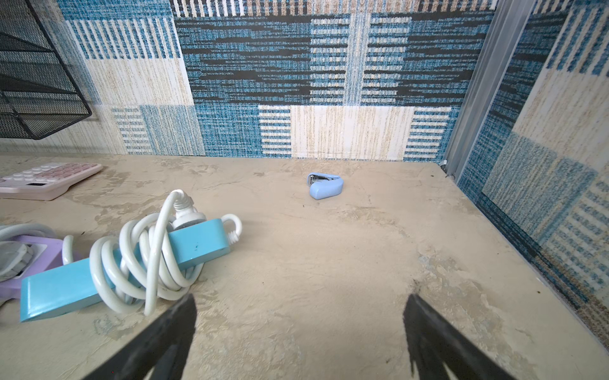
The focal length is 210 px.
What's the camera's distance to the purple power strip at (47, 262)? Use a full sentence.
The picture puts the purple power strip at (47, 262) at a depth of 21.6 centimeters.
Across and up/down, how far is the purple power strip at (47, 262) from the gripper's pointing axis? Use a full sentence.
The alignment correction needed for the purple power strip at (47, 262) in the gripper's frame is 25.7 centimeters left and 7.1 centimeters down.
